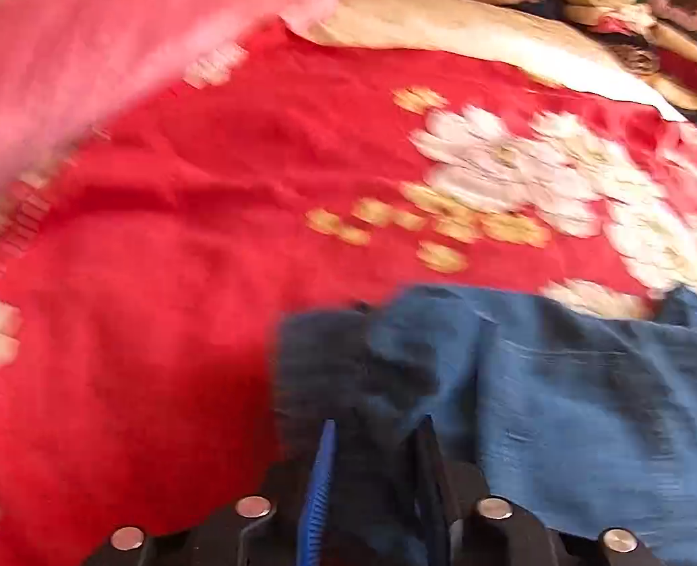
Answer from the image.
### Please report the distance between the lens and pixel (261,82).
Around 41.9 cm.

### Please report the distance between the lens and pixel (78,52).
Around 29.4 cm.

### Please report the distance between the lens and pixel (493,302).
Around 18.7 cm.

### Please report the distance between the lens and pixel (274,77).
Around 43.3 cm.

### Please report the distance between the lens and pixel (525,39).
Around 87.7 cm.

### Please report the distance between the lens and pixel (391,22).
Around 76.9 cm.

